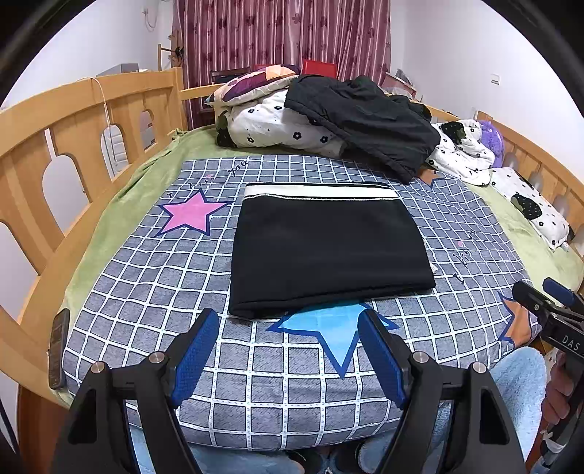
**Question:** Depth check: which is nearer the camera, the spot at pixel column 294, row 245 or the spot at pixel column 145, row 204?
a: the spot at pixel column 294, row 245 b: the spot at pixel column 145, row 204
**Answer:** a

**Question:** Which one's further back, the spot at pixel column 366, row 419 or the spot at pixel column 130, row 196?
a: the spot at pixel column 366, row 419 b: the spot at pixel column 130, row 196
**Answer:** b

**Question:** What's the depth of the spot at pixel column 318, row 105 in this frame?
a: 15.5 centimeters b: 29.9 centimeters c: 8.0 centimeters d: 57.6 centimeters
**Answer:** d

**Question:** What is the true 3D distance from the spot at pixel column 145, row 204 to the spot at pixel column 366, row 419?
a: 64.0 centimeters b: 16.0 centimeters c: 40.3 centimeters d: 25.4 centimeters
**Answer:** a

**Question:** Could you estimate how far the spot at pixel column 354, row 173 is from the camera?
a: 63.3 centimeters b: 30.7 centimeters
**Answer:** a

**Question:** Estimate how far from the lens the spot at pixel column 238, row 140 is.
a: 665.2 centimeters b: 318.8 centimeters c: 152.8 centimeters d: 73.2 centimeters
**Answer:** d

**Question:** how far away is the spot at pixel column 238, row 140 from the spot at pixel column 294, row 245
a: 107.9 centimeters b: 58.3 centimeters c: 31.5 centimeters
**Answer:** b

